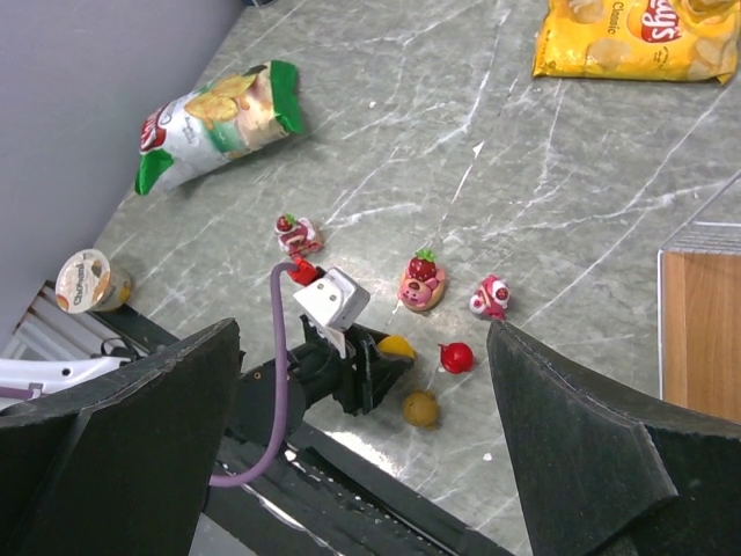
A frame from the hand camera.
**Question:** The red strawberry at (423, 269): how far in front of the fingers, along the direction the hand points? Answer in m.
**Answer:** ~0.262 m

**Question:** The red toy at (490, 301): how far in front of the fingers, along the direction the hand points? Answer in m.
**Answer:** ~0.218 m

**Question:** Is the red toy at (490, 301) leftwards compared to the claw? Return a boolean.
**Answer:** False

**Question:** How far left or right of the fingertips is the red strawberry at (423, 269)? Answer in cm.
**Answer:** Right 5.4 cm

